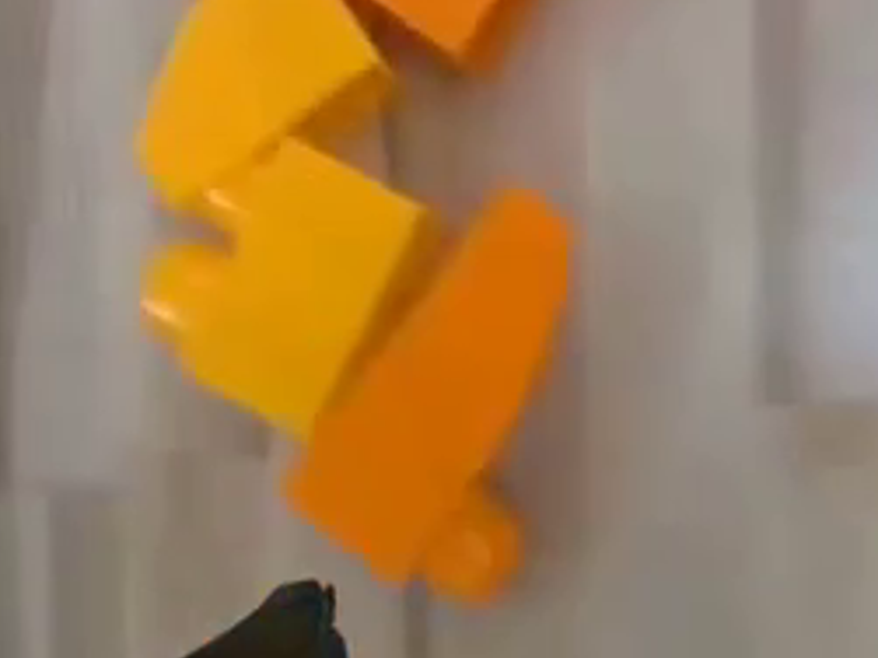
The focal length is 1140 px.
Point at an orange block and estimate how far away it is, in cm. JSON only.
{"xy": [411, 432], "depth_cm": 27.3}
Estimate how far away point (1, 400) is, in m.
0.313
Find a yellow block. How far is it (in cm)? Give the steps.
Pixel: (271, 306)
Endpoints: (204, 382), (355, 172)
Size in pixels = √((355 - 204)² + (382 - 172)²) = 259 px
True size ≈ 6.3 cm
Distance from the camera = focal length · true size / size in pixels = 1140 · 6.3 / 259 = 27.7 cm
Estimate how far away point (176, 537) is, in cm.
31.3
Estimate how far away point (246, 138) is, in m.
0.271
